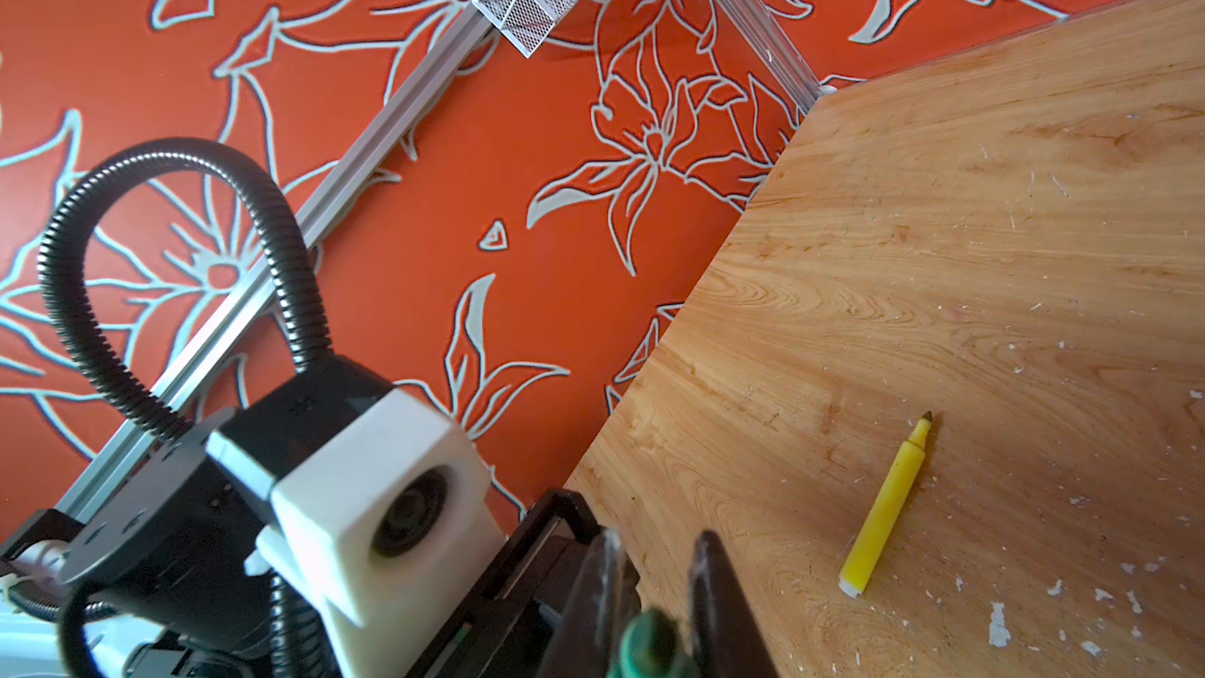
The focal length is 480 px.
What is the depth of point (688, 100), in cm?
72.7
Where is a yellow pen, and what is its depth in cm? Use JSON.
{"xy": [862, 560], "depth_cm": 30.3}
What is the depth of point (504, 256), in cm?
63.8
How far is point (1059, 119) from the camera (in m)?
0.402
